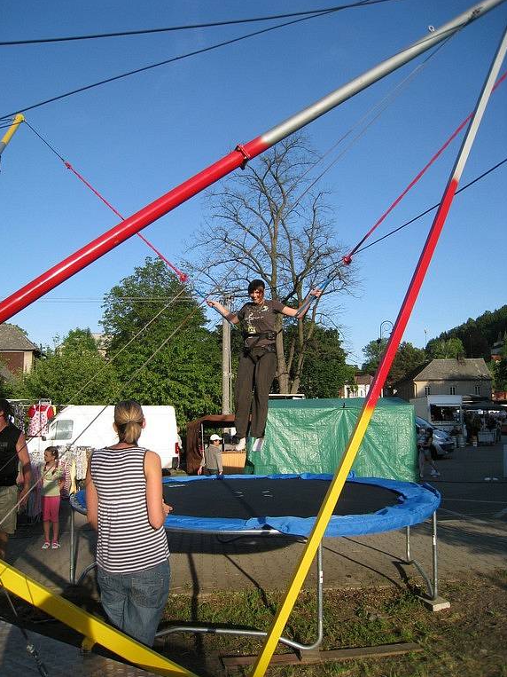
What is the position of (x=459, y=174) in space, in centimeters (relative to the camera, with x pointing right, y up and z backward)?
(96, 76, -292)

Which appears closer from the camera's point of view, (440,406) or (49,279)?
(49,279)

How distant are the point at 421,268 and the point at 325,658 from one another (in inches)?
115

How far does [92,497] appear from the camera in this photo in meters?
2.97

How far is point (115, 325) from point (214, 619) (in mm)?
24144

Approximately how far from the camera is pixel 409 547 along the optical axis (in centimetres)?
719

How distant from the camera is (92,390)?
23.7 metres

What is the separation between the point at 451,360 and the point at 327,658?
217 ft

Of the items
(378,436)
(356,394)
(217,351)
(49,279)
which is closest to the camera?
(49,279)

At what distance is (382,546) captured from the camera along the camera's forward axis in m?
7.96

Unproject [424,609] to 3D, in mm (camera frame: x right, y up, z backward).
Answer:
(1457, -2309, -5373)

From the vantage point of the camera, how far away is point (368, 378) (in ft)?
245

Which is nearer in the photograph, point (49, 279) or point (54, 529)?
point (49, 279)

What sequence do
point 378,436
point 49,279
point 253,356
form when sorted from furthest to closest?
point 378,436
point 253,356
point 49,279

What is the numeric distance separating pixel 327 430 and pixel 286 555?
6638mm

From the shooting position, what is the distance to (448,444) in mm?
25362

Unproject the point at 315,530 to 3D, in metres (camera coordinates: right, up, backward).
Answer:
(0.25, -0.77, -2.52)

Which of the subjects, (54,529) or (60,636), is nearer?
(60,636)

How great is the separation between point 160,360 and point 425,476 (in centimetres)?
966

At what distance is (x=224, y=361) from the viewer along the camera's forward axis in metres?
17.7

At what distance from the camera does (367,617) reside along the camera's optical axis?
5.15 meters

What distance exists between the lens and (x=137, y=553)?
2833 millimetres

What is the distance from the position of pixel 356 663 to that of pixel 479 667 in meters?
0.79
